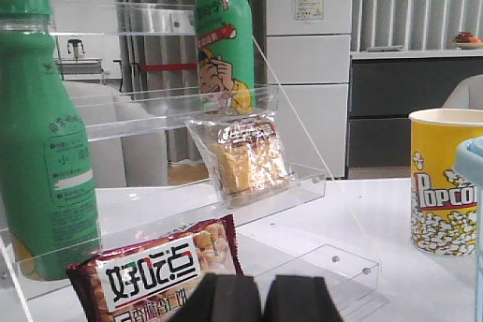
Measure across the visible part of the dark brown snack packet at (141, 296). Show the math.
Real span: about 13.1 cm
Endpoints: (86, 315), (238, 265)
Apparent span = sqrt((238 - 86)^2 + (315 - 265)^2) = 160 px
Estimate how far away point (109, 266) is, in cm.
32.9
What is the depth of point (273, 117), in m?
0.526
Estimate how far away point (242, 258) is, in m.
0.615
